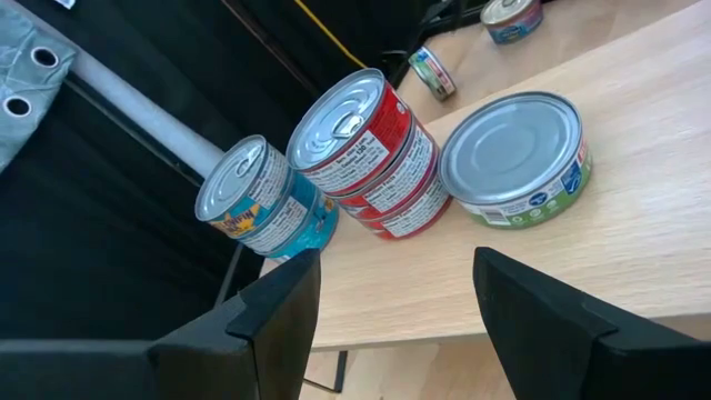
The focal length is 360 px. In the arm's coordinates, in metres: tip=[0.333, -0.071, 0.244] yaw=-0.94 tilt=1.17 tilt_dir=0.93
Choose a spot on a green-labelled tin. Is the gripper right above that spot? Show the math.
Green-labelled tin: at (517, 161)
Going straight down, the gripper lands at: (511, 369)
Error right in the image: about 0.042 m
Error up in the image: about 0.097 m
Image right, in the arm's axes = (cos(yaw), sin(yaw)) = (cos(-0.94), sin(-0.94)) = (0.590, -0.808)
Image up, in the arm's axes = (-sin(yaw), cos(yaw)) = (0.808, 0.590)
Move = error right * image right + error up * image up = 0.042 * (0.590, -0.808) + 0.097 * (0.808, 0.590) = (0.103, 0.023) m
New position = tip + move = (0.333, -0.071) + (0.103, 0.023) = (0.436, -0.048) m
Length of the move = sqrt(0.103^2 + 0.023^2) = 0.106 m
Lined up (within 0.02 m)? 0.106 >= 0.02, so no
